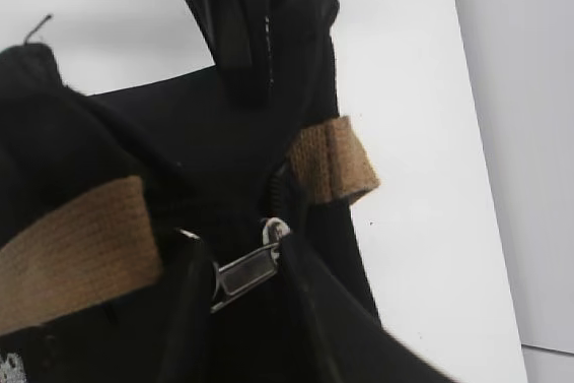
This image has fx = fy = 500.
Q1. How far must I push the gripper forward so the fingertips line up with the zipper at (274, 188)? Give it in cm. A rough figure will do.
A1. 3 cm

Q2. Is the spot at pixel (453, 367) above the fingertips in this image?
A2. no

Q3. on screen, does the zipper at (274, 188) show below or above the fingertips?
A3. above

